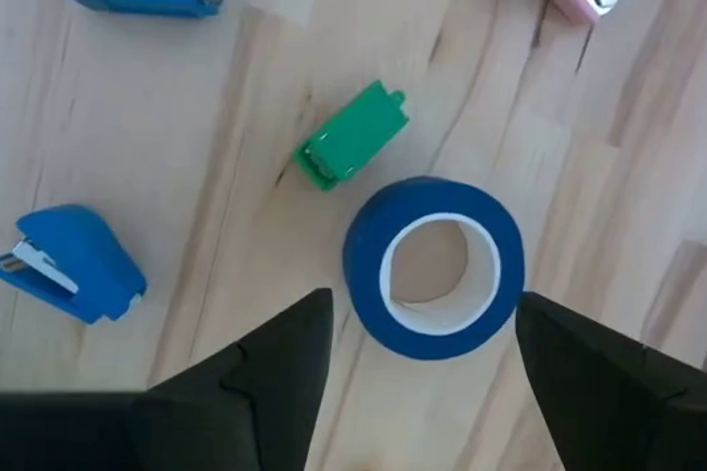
Once the image is turned upside down by a half-turn rotation, is the blue stapler @ x=65, y=266 on the left or right of the green stapler @ x=350, y=133?
A) right
B) left
A) right

Is the list [the blue stapler @ x=65, y=266, the blue tape roll] already sorted by image x from smallest to largest, with x growing rightward?
A) no
B) yes
B) yes

